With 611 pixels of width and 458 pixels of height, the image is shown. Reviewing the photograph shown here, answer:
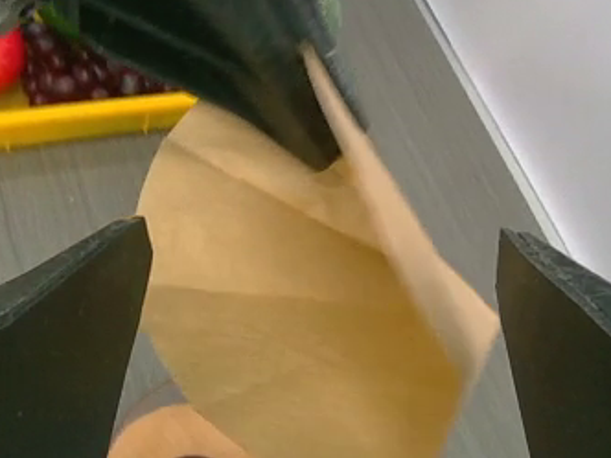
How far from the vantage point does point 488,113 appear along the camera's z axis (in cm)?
87.4

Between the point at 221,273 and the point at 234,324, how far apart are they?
0.01 meters

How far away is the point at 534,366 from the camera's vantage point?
0.401 feet

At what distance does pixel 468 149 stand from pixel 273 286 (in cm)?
66.7

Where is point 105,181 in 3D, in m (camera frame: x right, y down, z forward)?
(-0.183, -0.045, 0.668)

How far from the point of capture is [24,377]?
9.5 cm

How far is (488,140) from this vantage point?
85.0cm

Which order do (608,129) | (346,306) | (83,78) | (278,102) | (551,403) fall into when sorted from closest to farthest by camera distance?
(551,403), (278,102), (346,306), (83,78), (608,129)

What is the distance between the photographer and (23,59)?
637 mm

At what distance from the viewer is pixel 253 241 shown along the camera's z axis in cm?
20.7

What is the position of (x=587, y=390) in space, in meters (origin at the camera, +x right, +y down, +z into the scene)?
(0.038, 0.022, 0.098)

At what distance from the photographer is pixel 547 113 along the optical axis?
2.656ft

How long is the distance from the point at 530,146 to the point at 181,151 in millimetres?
704

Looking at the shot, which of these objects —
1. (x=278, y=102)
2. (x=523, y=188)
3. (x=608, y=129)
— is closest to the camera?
(x=278, y=102)

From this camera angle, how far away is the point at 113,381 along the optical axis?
132 mm

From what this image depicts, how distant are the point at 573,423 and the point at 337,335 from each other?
0.11 metres

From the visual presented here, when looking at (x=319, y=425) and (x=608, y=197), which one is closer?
(x=319, y=425)

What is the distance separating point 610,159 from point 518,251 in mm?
681

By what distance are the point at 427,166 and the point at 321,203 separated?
608 millimetres

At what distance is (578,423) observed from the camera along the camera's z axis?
10.2cm

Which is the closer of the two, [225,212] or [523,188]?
[225,212]

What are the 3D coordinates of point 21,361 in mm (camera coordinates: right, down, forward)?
(-36, 16, 93)

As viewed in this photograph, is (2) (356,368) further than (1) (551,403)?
Yes
